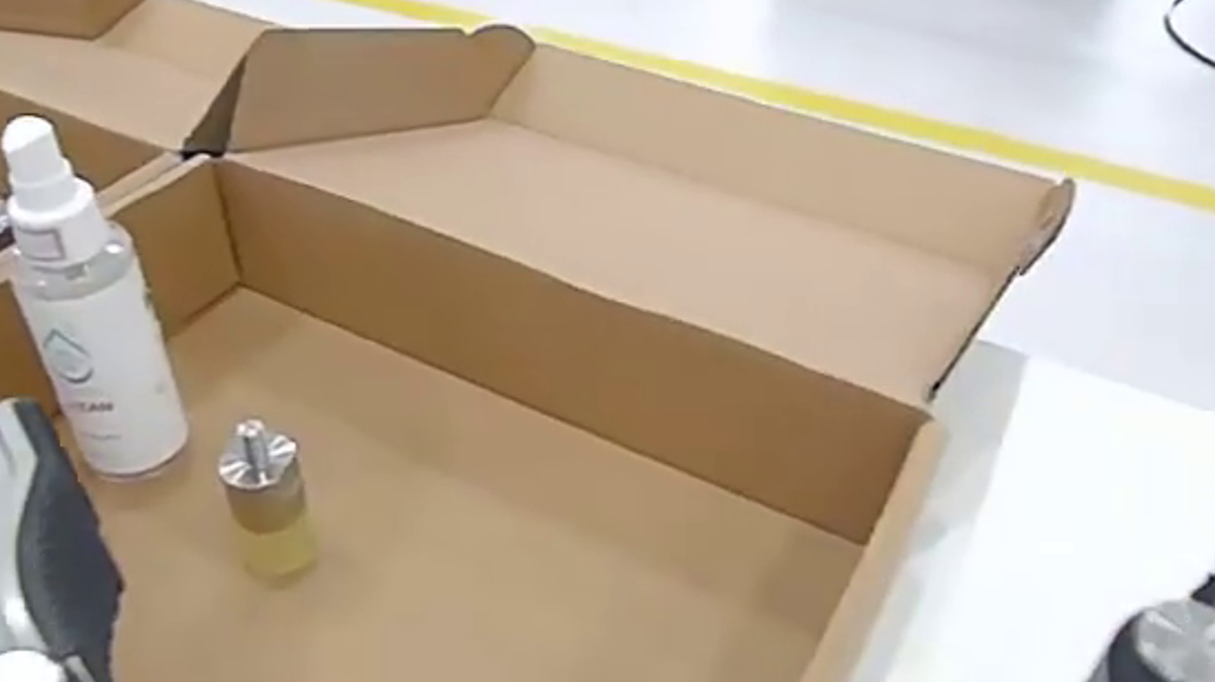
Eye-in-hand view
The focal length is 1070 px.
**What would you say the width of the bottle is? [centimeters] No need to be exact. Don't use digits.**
Four centimetres

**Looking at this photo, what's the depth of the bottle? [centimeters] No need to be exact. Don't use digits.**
Thirty-five centimetres

